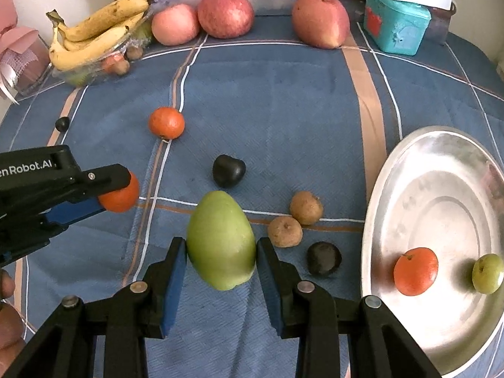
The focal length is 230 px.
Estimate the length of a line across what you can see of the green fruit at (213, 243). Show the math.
Physical size ≈ 3.6 cm
Edge pixels: (189, 256), (250, 225)
Size in pixels = √((250 - 189)² + (256 - 225)²) = 68 px
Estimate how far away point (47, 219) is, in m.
0.136
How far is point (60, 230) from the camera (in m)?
0.147
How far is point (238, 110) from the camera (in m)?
0.229
